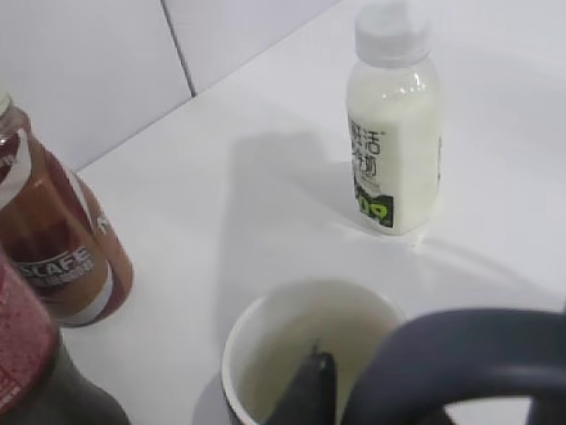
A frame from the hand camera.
estimated width of the white milk bottle at (393, 139) ... 5.2cm
lens-to-cola bottle at (8, 410) distance ... 22.6cm
measured depth of the white milk bottle at (393, 139) ... 35.0cm
